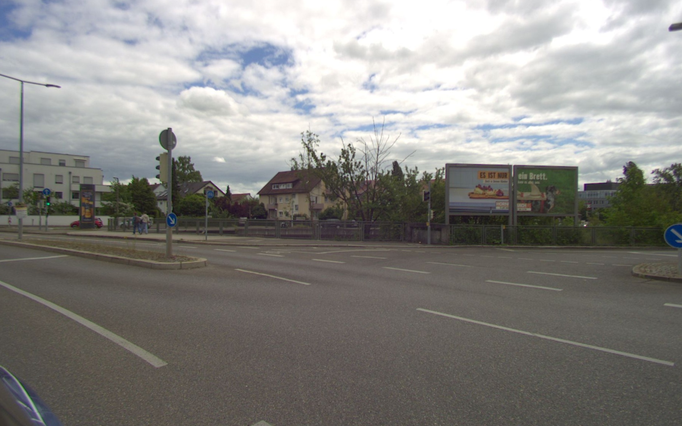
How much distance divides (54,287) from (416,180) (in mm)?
18100

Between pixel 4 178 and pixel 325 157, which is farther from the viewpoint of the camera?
pixel 4 178

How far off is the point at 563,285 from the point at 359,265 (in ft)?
17.5

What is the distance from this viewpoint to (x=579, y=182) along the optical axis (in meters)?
22.3

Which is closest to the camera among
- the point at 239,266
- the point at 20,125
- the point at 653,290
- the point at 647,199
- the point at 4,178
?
the point at 653,290

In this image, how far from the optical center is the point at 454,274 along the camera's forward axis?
1003 centimetres

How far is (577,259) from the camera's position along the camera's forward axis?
582 inches

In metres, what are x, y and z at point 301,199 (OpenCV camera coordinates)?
(-7.39, -2.50, 70.11)

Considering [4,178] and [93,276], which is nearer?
[93,276]

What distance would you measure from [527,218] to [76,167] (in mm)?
75591

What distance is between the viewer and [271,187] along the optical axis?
7664cm

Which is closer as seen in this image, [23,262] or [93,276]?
[93,276]

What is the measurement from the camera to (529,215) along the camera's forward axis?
21969 mm

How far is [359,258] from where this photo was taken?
14144 mm

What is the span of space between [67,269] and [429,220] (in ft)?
53.2

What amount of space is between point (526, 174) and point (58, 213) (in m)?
73.9

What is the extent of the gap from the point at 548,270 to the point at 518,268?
2.57 ft

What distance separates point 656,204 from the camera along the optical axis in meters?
24.1

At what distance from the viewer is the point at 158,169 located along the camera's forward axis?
11.0m

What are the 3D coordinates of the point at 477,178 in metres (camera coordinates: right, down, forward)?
(7.63, -1.88, 21.55)

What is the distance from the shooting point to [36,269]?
10.3 metres

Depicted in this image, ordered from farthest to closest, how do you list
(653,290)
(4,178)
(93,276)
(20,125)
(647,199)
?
(4,178)
(647,199)
(20,125)
(93,276)
(653,290)

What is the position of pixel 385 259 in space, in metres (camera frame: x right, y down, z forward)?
(1.56, 1.62, 13.56)
